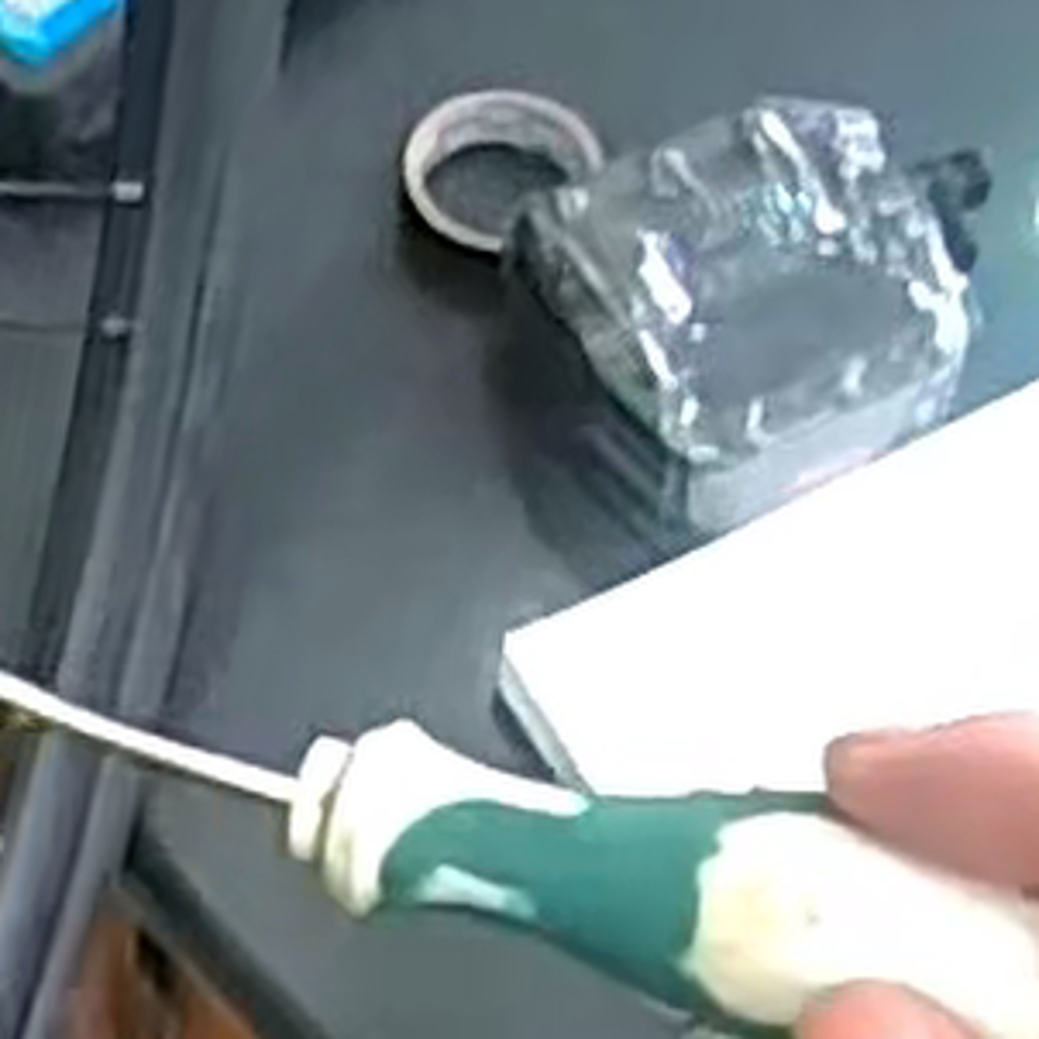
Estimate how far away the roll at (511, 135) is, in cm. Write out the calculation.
Edges: (423, 227), (564, 103)
True size ≈ 4.9 cm
Size in the image = √((564 − 423)² + (227 − 103)²) = 188 px
Focal length ≈ 2640 px
Depth = focal length × true size ÷ size in the image = 2640 × 4.9 ÷ 188 = 68.8 cm
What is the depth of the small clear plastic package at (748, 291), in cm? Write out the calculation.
Edges: (569, 361), (985, 170)
True size ≈ 11.3 cm
Size in the image = √((985 − 569)² + (361 − 170)²) = 458 px
Depth = focal length × true size ÷ size in the image = 2640 × 11.3 ÷ 458 = 65.1 cm
